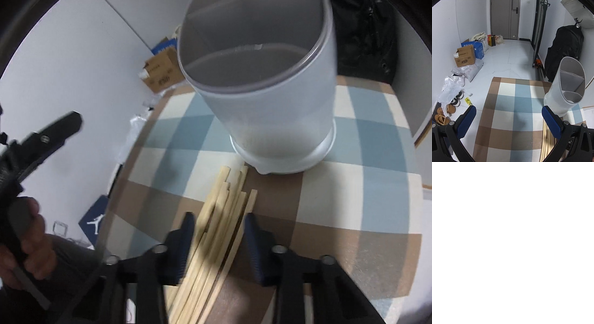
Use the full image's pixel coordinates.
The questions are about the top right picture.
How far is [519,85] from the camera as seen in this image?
0.33 m

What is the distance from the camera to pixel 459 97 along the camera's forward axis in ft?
2.10

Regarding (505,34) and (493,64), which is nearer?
(493,64)

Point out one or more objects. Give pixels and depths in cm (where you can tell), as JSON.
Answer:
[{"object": "white utensil holder", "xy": [566, 87], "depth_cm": 20.6}, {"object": "white floor", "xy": [509, 60], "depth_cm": 126.2}, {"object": "grey door", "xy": [505, 19]}, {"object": "checked tablecloth", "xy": [509, 106], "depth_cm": 25.2}, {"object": "black coat", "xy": [563, 52], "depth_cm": 36.8}]

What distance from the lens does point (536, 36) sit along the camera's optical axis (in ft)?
5.49

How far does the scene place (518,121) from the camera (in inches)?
8.50

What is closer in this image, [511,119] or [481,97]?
[511,119]

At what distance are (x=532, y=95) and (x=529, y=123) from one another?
0.366ft

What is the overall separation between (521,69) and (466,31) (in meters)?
1.16

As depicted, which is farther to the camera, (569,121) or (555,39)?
(555,39)

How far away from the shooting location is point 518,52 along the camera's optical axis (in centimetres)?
150.8

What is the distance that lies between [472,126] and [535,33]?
2.31m

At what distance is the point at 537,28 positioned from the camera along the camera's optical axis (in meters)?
1.54

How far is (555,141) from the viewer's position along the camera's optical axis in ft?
0.53

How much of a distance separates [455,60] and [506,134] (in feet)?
3.36

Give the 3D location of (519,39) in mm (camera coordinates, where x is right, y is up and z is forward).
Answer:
(225, 1324, 2179)

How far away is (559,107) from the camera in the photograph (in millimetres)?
185

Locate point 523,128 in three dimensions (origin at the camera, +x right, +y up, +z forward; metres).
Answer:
(0.033, -0.143, 0.202)
